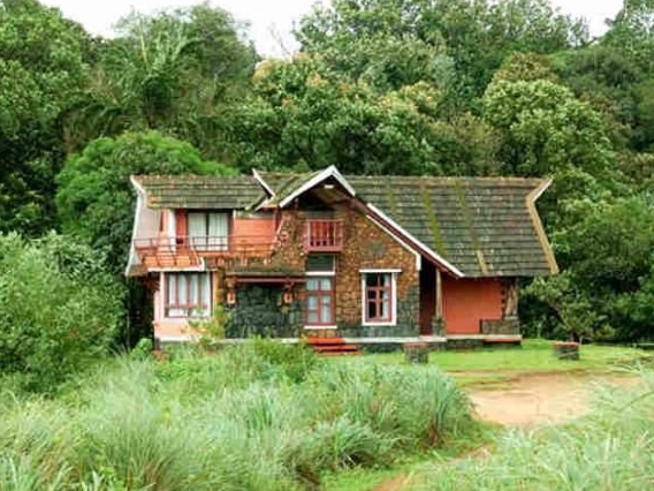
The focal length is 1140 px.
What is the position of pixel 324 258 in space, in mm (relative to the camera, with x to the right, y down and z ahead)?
(-75, 342, 29533)

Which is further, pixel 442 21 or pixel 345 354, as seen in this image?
pixel 442 21

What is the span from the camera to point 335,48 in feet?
172

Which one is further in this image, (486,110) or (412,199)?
(486,110)

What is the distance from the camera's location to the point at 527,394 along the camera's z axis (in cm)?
1892

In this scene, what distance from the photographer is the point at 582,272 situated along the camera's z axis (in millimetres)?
33939

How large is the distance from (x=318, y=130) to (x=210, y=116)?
147 inches

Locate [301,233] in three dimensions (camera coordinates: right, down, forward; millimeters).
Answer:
(-662, -309, 29213)

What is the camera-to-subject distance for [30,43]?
1475 inches

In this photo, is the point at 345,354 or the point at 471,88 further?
the point at 471,88

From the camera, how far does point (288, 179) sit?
30.1 meters

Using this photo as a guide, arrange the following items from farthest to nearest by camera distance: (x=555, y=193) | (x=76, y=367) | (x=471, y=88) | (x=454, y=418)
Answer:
1. (x=471, y=88)
2. (x=555, y=193)
3. (x=76, y=367)
4. (x=454, y=418)

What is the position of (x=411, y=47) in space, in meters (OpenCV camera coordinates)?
(3.81, -8.89, 51.58)

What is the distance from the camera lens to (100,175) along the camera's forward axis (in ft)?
111

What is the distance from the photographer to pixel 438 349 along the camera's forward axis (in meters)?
29.9

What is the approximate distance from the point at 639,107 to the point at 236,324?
100.0 feet

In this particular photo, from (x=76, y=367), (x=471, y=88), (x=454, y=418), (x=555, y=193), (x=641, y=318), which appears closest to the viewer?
(x=454, y=418)

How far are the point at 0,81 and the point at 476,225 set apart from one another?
47.2ft

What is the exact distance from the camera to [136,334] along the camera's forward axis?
34.3 meters

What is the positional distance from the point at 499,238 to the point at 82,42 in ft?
72.8

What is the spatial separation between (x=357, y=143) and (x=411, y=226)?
9.25 metres

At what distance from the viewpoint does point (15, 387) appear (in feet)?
49.7

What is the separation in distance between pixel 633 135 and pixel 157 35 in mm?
22098
